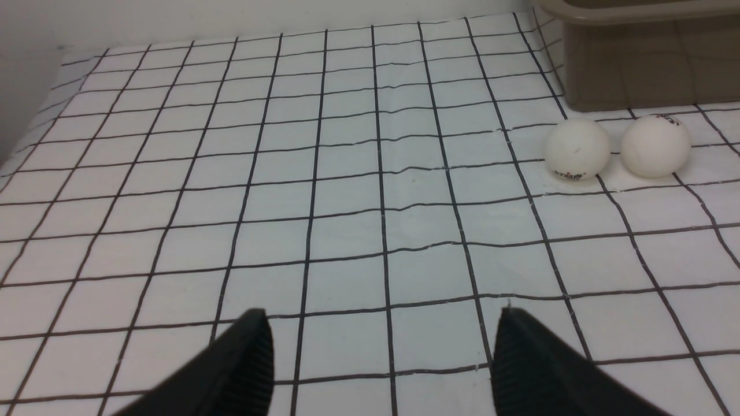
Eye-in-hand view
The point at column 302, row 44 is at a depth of 21 in.
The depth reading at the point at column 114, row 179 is 15 in.
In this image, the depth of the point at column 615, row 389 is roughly 3 in.
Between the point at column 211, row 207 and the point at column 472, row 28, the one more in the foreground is the point at column 211, row 207.
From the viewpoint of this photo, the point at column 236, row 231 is 13 in away.
